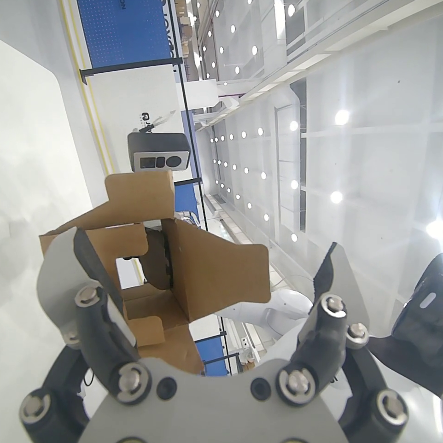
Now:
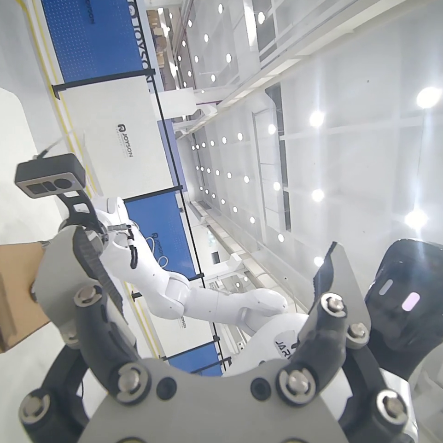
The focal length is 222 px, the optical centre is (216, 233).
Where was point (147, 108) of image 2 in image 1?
[171, 97]
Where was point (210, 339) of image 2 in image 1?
[216, 333]
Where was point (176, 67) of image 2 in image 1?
[200, 58]
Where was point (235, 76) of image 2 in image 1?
[260, 69]
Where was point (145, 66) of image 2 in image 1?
[172, 54]
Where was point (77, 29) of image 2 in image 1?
[106, 14]
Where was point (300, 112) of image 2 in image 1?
[325, 109]
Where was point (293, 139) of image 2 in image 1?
[315, 137]
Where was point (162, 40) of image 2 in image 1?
[188, 30]
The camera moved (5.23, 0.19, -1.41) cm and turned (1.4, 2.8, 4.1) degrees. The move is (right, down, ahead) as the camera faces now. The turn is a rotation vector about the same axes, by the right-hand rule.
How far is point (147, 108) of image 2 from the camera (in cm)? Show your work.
In image 1: (171, 97)
Lens distortion: small
Corrected for the turn = (171, 97) rotated by (-1.4, -2.8, -4.1) degrees = (151, 107)
Parallax in x = 151 - 147 = 4 px, too small to triangulate
Estimated depth ≈ 265.4 cm
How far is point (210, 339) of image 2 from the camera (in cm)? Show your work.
In image 1: (216, 333)
Lens distortion: small
Corrected for the turn = (216, 333) rotated by (-1.4, -2.8, -4.1) degrees = (213, 340)
Parallax in x = 213 - 210 = 3 px, too small to triangulate
Estimated depth ≈ 379.6 cm
